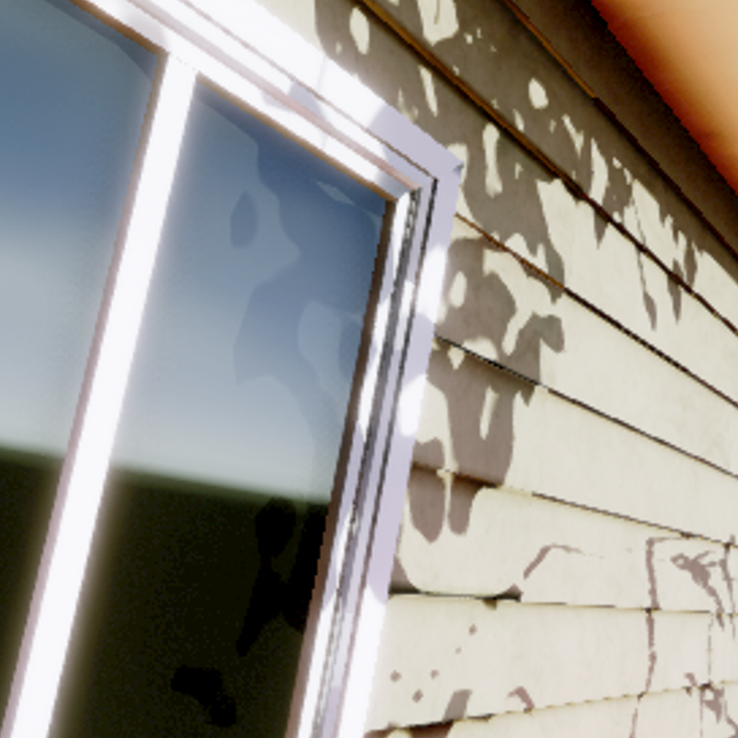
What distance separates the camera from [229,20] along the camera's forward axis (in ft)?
4.22

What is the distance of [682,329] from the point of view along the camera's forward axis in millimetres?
2658

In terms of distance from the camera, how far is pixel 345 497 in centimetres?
156

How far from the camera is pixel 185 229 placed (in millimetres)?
1317

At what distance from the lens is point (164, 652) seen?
1310mm

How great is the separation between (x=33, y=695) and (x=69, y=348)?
1.48 feet

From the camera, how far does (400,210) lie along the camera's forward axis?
1645mm

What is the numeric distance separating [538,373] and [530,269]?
24 cm

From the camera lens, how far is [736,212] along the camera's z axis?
9.85 ft

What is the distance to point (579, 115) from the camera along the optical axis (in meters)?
2.11

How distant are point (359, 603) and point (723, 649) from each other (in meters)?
2.11

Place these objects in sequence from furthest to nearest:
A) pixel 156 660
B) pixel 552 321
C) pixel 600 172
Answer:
pixel 600 172
pixel 552 321
pixel 156 660

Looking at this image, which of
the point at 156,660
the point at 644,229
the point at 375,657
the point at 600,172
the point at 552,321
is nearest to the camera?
the point at 156,660

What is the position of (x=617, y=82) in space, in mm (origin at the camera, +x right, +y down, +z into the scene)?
(654, -743, 2247)

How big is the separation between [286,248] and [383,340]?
0.27m

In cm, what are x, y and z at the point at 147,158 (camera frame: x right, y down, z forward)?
(-30, -29, 124)

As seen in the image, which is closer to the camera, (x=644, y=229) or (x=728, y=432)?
(x=644, y=229)

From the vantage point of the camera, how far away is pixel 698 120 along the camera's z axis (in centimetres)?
257

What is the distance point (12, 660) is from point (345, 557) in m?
0.59

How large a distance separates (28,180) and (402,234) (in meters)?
0.72

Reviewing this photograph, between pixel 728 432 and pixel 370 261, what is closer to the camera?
pixel 370 261

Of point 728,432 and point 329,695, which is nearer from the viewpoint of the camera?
point 329,695

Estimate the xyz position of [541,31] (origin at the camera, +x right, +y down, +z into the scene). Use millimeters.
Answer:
(391, -751, 1940)
